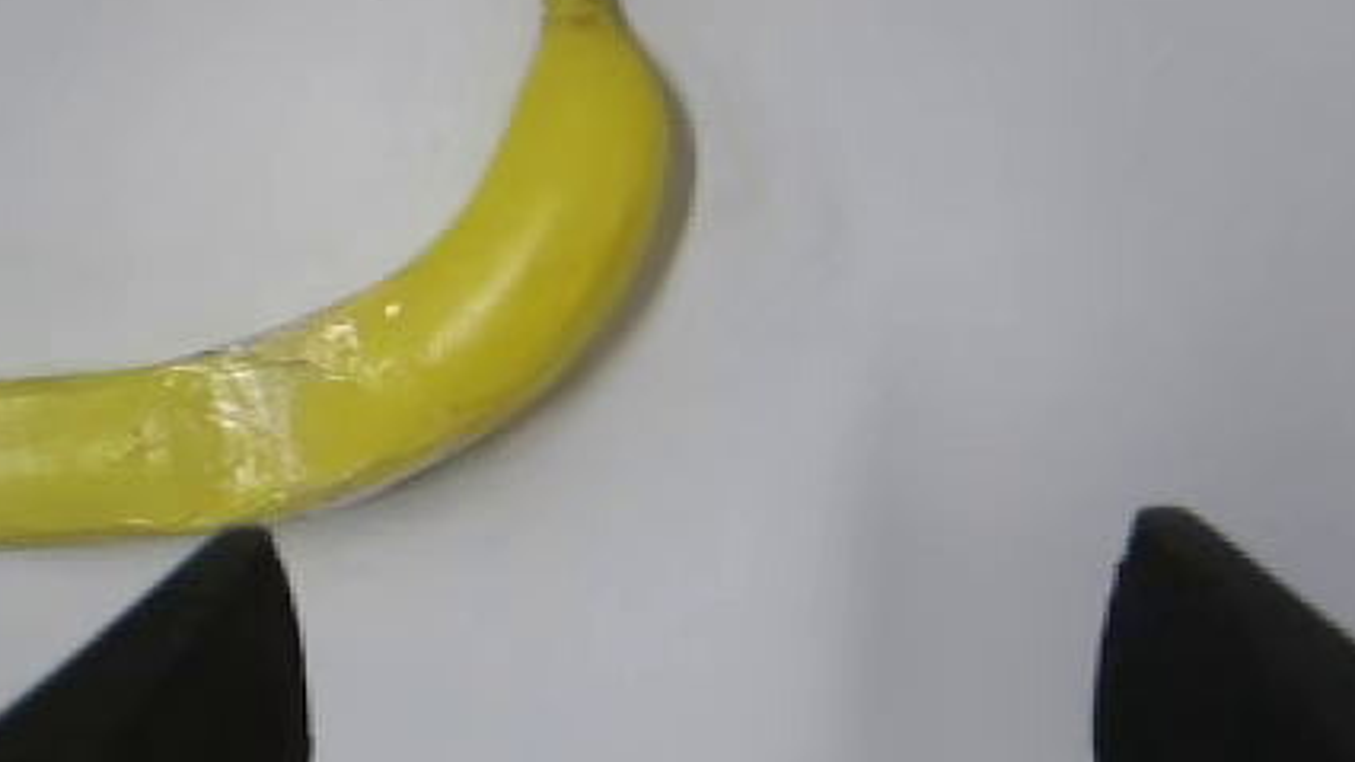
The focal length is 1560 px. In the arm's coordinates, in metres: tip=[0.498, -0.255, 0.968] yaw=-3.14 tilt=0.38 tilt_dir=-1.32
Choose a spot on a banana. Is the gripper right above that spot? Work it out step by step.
Banana: at (298, 333)
Going straight down, the gripper lands at: (778, 397)
Gap right in the image ≈ -0.086 m
Gap up in the image ≈ 0.014 m
Image right, in the arm's axes = (cos(yaw), sin(yaw)) = (cos(-3.14), sin(-3.14)) = (-1.000, -0.002)
Image up, in the arm's axes = (-sin(yaw), cos(yaw)) = (0.002, -1.000)
Move = gap right · image right + gap up · image up = -0.086 · (-1.000, -0.002) + 0.014 · (0.002, -1.000) = (0.086, -0.014) m
Target = tip + move = (0.498, -0.255) + (0.086, -0.014) = (0.584, -0.269) m
Length of the move = √(0.086² + (-0.014)²) = 0.087 m
Lined up (within 0.02 m)? 0.087 ≥ 0.02, so no
